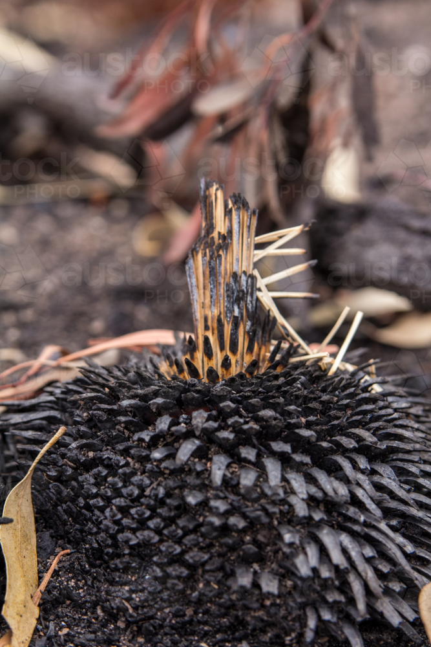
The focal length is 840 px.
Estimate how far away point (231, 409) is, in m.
0.474
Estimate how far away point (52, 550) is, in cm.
51.5
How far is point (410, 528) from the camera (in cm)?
47.8
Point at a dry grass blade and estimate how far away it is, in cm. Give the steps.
Pixel: (277, 313)
Edges: (254, 271), (307, 354)
Apparent size = sqrt((307 - 254)^2 + (354 - 271)^2) = 98 px
Real size ≈ 6.5 cm
Depth = focal length * real size / apparent size = 840 * 6.5 / 98 = 55.7 cm
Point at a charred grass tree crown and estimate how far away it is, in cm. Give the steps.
Pixel: (230, 296)
Edges: (220, 185), (230, 375)
Apparent size = sqrt((230 - 220)^2 + (375 - 185)^2) = 190 px
Real size ≈ 11.8 cm
Depth = focal length * real size / apparent size = 840 * 11.8 / 190 = 52.2 cm
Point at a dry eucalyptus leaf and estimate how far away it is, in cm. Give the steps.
Pixel: (223, 97)
Edges: (192, 110), (260, 79)
Apparent size = sqrt((260 - 192)^2 + (110 - 79)^2) = 75 px
Real size ≈ 7.4 cm
Depth = focal length * real size / apparent size = 840 * 7.4 / 75 = 82.9 cm
